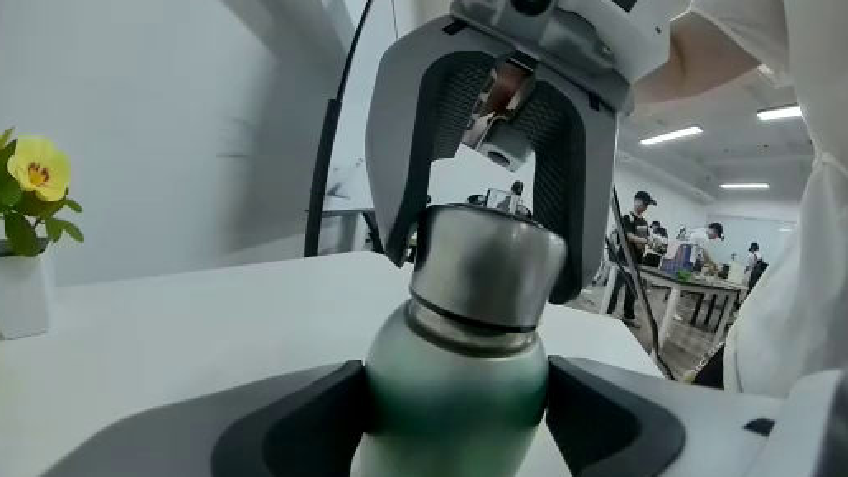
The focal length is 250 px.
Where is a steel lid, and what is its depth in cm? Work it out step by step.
Location: (482, 259)
Edge pixels: (475, 323), (500, 211)
Size in the image = sqrt((500 - 475)^2 + (323 - 211)^2) = 115 px
Real size: about 3.7 cm
Distance from the camera = focal length * real size / size in the image = 250 * 3.7 / 115 = 8.0 cm
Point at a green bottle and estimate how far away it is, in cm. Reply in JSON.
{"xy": [446, 391], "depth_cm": 7.3}
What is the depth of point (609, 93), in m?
0.105
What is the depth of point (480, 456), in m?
0.072
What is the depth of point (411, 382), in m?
0.076
